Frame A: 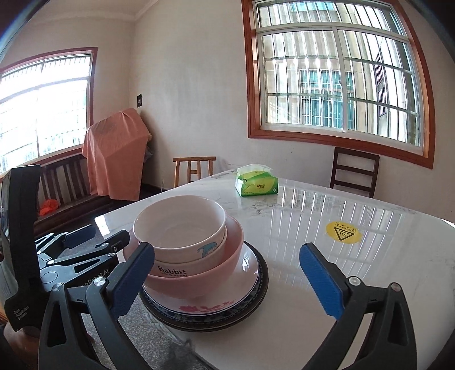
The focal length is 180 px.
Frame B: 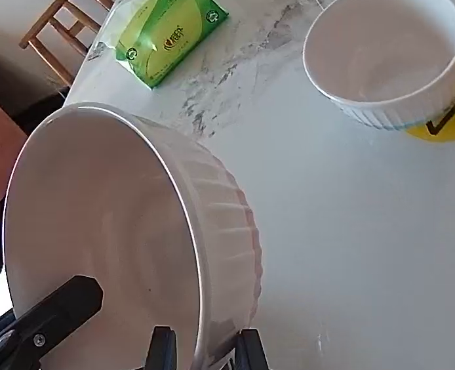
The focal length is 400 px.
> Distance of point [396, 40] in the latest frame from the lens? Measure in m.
0.278 m
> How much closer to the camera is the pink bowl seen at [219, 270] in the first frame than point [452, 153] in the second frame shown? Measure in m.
0.074 m
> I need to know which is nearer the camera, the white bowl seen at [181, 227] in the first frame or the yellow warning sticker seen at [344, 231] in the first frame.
the white bowl
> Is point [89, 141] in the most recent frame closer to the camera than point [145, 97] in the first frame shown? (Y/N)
Y
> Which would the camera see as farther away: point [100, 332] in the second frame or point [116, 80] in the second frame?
point [116, 80] in the second frame
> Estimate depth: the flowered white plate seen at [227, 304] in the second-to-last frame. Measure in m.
0.175 m
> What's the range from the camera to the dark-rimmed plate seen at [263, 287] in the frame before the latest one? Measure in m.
0.209 m
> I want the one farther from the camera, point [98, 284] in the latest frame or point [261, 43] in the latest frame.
point [261, 43] in the latest frame
